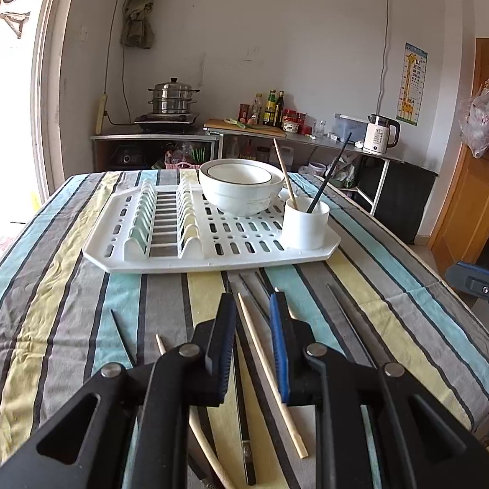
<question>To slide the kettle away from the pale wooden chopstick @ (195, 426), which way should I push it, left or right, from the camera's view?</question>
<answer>right</answer>
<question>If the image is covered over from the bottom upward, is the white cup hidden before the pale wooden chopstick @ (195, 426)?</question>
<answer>no</answer>
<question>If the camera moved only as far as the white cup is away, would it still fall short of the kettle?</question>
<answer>yes</answer>
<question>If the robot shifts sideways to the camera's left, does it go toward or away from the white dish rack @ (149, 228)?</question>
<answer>toward</answer>
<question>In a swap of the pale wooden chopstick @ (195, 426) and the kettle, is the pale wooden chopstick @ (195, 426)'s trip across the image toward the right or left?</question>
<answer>right</answer>
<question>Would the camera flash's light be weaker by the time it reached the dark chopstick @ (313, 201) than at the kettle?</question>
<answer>no</answer>
